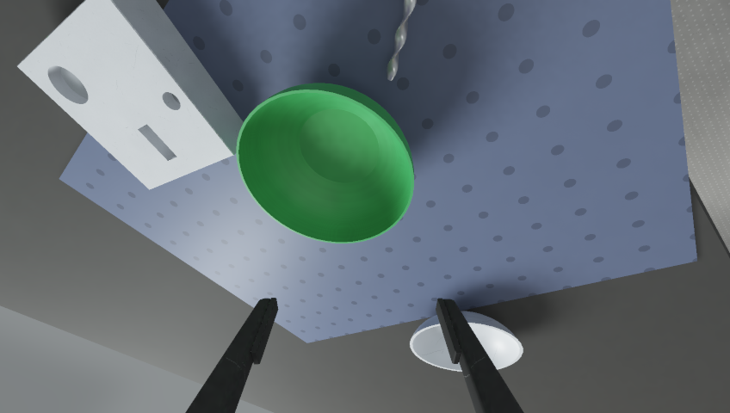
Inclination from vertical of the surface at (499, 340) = 48 degrees
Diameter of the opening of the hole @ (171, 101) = 1cm
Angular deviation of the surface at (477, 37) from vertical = 90 degrees
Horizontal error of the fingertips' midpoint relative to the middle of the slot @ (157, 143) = 15cm
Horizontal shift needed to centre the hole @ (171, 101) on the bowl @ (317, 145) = 10cm
